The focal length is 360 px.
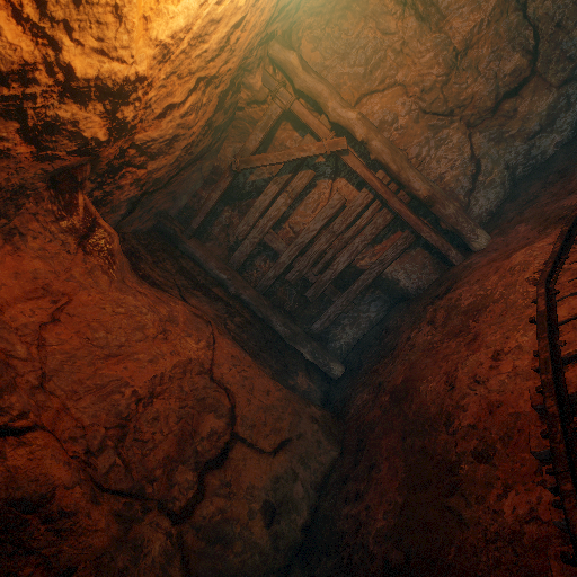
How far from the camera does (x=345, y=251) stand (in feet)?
21.5

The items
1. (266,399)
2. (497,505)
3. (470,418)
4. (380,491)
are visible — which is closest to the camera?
(497,505)

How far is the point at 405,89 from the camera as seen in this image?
608 centimetres

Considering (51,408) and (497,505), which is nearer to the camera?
(497,505)

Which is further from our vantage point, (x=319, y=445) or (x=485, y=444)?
(x=319, y=445)

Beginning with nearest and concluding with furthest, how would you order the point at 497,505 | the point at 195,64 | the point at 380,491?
the point at 497,505
the point at 380,491
the point at 195,64

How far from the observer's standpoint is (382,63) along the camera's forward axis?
5.98 m

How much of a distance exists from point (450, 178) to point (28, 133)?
6132mm

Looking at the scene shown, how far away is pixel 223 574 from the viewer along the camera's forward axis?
130 inches

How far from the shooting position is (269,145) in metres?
6.78

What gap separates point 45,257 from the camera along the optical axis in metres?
4.04

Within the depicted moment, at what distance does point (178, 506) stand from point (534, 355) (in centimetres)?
354

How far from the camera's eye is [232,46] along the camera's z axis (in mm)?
4650

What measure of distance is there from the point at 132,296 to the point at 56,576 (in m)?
2.89

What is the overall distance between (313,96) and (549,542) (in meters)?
5.97

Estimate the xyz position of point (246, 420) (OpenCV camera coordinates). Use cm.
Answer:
(-55, 171, 457)

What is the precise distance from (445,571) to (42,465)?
2.96m

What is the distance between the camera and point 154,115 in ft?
14.5

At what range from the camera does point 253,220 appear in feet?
22.0

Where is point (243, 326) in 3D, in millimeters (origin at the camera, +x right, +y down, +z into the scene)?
(-823, 709, 6643)

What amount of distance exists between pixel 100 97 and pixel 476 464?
456cm

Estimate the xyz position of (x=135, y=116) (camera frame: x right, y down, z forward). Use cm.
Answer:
(-166, -186, 405)

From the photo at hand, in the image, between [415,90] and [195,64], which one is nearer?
[195,64]
